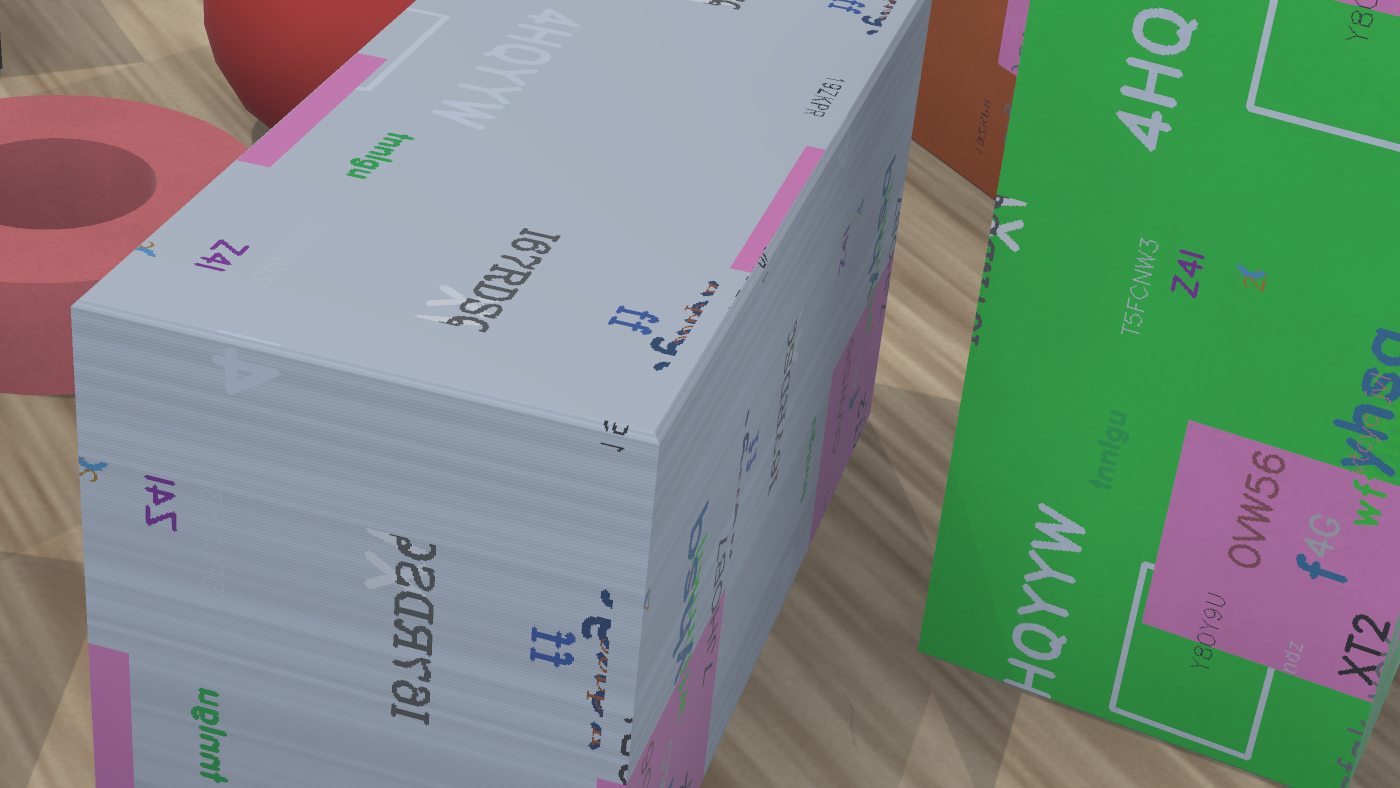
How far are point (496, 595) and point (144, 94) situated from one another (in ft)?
0.78

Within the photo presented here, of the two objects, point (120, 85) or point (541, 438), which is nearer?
point (541, 438)

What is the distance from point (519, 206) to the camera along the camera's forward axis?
10.32 inches

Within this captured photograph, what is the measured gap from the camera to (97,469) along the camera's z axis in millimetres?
246

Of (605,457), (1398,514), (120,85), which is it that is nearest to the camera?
(605,457)

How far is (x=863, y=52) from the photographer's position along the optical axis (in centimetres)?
30.8

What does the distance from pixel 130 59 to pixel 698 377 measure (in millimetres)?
258

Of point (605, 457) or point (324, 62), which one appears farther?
point (324, 62)

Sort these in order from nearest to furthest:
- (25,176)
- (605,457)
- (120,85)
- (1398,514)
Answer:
(605,457)
(1398,514)
(25,176)
(120,85)

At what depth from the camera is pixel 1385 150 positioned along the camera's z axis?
260 mm

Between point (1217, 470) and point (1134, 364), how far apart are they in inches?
0.65

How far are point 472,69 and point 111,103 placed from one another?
0.420 ft

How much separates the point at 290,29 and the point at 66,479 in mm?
97

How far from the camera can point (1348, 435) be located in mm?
277

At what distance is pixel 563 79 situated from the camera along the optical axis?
0.959 ft

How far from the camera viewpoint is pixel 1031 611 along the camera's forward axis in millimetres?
308

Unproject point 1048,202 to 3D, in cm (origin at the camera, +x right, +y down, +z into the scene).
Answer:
(4.1, -2.3, 28.1)

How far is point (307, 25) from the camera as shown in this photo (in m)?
0.40

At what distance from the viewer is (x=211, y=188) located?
0.26 metres

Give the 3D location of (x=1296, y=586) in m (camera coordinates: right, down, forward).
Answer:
(0.072, 0.023, 0.289)

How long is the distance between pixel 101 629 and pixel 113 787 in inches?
0.87

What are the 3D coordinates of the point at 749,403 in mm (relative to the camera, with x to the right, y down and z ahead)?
(6, 1, 266)

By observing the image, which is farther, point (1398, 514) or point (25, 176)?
point (25, 176)
